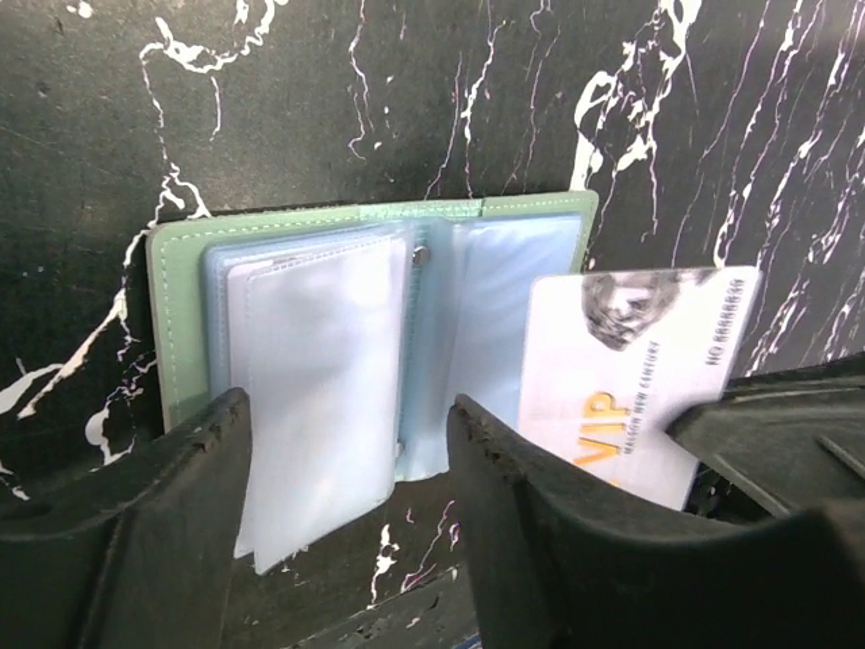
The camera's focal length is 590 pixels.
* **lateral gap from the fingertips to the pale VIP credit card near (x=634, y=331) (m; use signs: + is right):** +0.07
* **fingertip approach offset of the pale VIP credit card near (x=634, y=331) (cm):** 1
